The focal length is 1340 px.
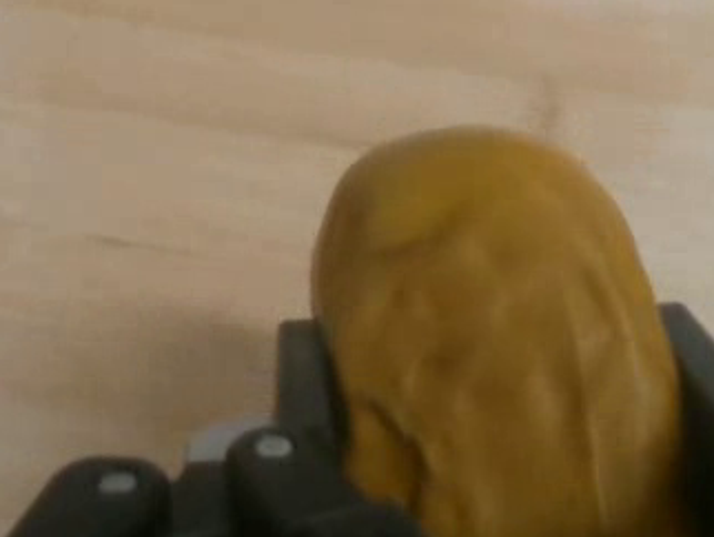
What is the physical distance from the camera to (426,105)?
333mm

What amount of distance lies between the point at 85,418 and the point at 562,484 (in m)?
0.174

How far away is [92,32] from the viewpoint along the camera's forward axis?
1.087ft

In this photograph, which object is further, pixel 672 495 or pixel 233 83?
pixel 233 83

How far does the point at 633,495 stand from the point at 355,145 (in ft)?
0.607

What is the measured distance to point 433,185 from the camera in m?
0.173

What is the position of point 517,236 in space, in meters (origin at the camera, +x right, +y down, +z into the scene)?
(0.020, -0.004, 0.166)

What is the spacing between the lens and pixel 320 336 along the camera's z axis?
0.174 meters

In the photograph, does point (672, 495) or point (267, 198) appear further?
point (267, 198)

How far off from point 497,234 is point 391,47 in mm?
178

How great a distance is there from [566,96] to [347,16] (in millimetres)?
58

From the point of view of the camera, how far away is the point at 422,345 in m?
0.162

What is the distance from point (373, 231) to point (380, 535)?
0.208ft

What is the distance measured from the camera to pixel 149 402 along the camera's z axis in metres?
0.308

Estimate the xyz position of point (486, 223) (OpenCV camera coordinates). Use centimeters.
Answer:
(1.6, -0.6, 16.8)

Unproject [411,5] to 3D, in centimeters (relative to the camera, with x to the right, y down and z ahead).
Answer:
(1.4, -6.7, 34.2)

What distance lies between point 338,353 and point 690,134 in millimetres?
196

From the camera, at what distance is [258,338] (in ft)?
1.030

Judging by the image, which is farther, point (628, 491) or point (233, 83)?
point (233, 83)

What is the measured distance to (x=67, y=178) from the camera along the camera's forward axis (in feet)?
1.049

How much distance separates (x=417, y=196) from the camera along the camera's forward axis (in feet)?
0.567
